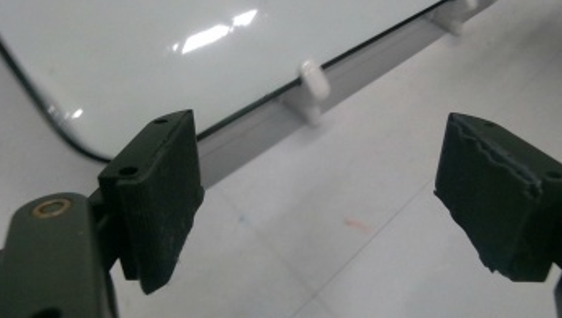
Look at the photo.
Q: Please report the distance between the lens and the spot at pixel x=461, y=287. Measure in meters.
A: Roughly 0.163 m
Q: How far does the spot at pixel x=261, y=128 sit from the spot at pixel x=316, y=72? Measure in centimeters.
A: Roughly 4.6 cm
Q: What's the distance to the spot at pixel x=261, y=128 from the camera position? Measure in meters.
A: Roughly 0.211 m
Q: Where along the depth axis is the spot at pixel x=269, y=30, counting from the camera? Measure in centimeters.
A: Roughly 18.4 cm
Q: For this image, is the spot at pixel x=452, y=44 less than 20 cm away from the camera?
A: No
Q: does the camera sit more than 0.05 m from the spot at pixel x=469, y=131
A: Yes
